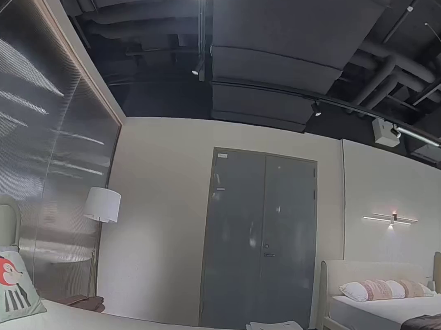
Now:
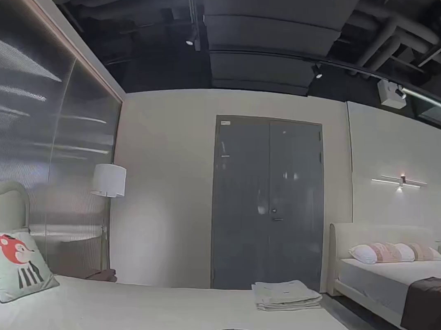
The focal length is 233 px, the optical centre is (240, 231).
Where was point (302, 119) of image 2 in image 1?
[297, 155]
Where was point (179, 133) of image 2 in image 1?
[175, 162]
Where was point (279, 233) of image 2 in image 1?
[271, 269]
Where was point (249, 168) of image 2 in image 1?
[244, 202]
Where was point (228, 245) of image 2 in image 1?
[218, 279]
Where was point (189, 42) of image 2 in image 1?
[194, 71]
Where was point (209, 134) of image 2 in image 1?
[205, 165]
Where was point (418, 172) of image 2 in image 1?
[409, 209]
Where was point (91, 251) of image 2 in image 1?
[79, 275]
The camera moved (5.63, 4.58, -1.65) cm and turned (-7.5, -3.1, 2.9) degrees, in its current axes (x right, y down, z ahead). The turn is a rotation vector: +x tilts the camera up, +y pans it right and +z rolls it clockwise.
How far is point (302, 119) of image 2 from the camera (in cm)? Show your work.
Same point in image 1: (297, 155)
Lens distortion: too large to triangulate
Depth ≈ 292.6 cm
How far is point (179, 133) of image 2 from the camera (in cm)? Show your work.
Same point in image 1: (175, 162)
Lens distortion: too large to triangulate
Depth ≈ 284.2 cm
